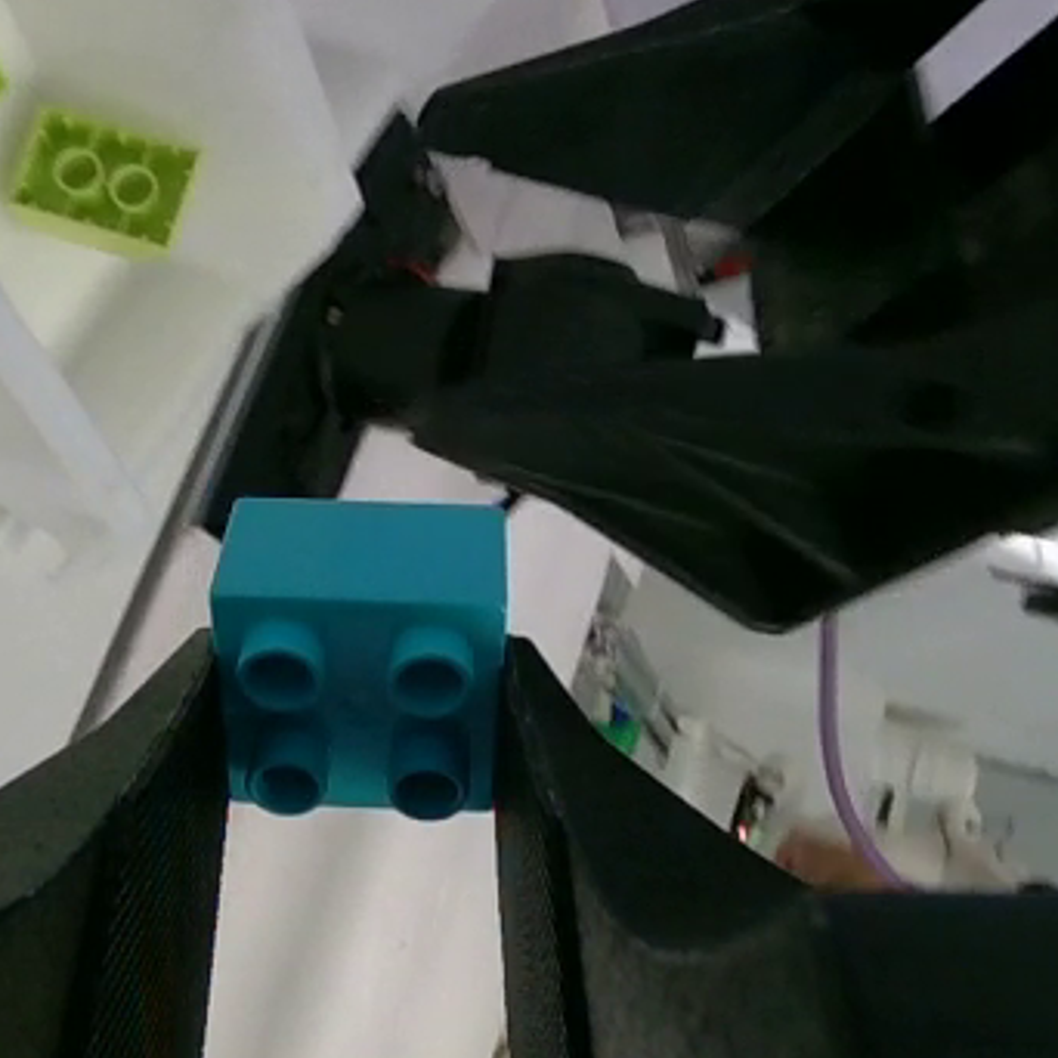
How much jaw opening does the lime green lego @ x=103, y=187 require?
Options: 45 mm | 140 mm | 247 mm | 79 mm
45 mm
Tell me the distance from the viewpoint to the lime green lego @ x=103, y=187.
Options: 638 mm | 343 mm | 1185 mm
343 mm
